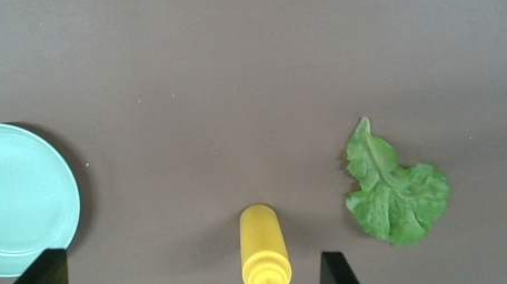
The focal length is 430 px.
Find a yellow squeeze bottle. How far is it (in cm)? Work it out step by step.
Location: (266, 270)
Opposite edges: (245, 283), (290, 271)
Size in the image = sqrt((290 - 245)**2 + (283 - 271)**2) = 47 px
True size ~ 4.5 cm
Distance = focal length * true size / size in the image = 430 * 4.5 / 47 = 41.2 cm
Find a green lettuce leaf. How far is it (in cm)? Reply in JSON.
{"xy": [397, 203], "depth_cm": 53.3}
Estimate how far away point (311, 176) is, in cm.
54.0
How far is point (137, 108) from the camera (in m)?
0.530
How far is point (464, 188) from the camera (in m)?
0.538
